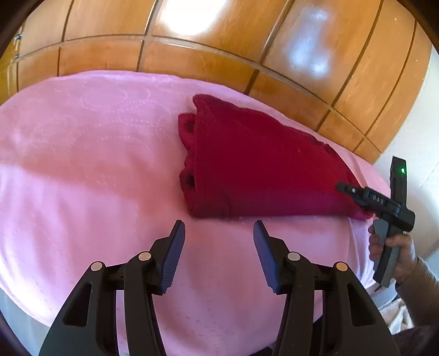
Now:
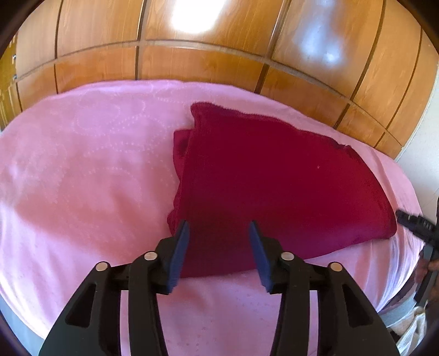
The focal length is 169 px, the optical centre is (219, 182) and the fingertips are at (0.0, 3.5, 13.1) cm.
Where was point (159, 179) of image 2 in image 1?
[168, 149]
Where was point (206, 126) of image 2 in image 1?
[209, 112]
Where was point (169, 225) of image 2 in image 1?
[181, 182]
